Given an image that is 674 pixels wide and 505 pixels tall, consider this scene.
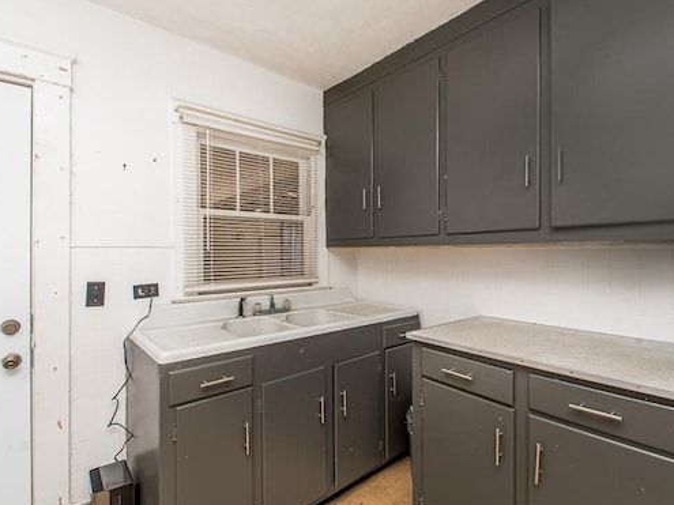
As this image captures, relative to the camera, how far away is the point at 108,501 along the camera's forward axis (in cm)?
155

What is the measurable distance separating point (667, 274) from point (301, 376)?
68.5 inches

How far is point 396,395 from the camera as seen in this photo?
2.32m

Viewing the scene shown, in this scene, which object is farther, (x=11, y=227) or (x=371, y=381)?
(x=371, y=381)

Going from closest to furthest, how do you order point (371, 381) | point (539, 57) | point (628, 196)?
point (628, 196) < point (539, 57) < point (371, 381)

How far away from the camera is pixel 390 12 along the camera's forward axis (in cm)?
192

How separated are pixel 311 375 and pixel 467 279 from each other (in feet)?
3.79

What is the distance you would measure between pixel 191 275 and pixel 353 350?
3.42 ft

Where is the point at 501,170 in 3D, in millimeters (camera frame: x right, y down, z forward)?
(785, -385, 1752)

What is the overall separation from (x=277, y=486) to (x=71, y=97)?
212cm

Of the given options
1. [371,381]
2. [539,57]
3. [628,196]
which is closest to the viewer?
[628,196]

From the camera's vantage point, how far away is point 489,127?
1.80 m

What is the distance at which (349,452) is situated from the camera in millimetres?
2053

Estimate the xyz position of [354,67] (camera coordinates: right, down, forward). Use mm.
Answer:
(119, -1227, 2489)

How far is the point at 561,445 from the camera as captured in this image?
1.27 meters

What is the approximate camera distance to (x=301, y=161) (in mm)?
2731

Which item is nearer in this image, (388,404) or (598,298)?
(598,298)

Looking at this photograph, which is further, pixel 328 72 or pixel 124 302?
pixel 328 72

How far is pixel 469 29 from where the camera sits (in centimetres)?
189

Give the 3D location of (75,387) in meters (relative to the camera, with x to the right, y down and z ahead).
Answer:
(-1.26, 0.65, 1.75)

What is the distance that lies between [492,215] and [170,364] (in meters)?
1.59

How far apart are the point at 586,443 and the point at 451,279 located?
4.21ft

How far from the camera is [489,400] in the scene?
1465mm
